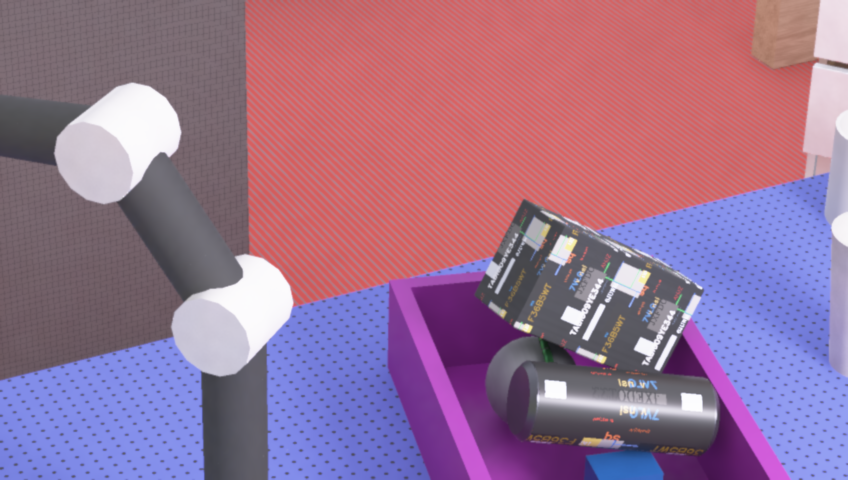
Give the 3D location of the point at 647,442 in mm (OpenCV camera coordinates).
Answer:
(147, 133, 1484)

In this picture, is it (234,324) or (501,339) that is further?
(501,339)

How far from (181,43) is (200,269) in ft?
5.656

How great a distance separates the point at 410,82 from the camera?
4004 millimetres

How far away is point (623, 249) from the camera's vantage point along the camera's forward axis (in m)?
1.544

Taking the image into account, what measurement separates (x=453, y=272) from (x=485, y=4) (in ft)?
8.410

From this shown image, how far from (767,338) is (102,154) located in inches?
24.53

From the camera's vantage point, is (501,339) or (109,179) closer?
(109,179)

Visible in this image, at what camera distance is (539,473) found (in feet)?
5.092

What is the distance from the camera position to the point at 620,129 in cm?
386.3

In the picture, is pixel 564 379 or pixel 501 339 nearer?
pixel 564 379

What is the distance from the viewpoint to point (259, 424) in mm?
1380

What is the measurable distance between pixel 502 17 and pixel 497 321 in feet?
8.686

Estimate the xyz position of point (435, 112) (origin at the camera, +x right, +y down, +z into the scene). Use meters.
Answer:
(0.020, -0.221, 3.903)

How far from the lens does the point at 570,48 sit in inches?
163.16

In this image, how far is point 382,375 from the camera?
165.9 centimetres

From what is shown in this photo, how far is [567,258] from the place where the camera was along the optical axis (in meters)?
1.504
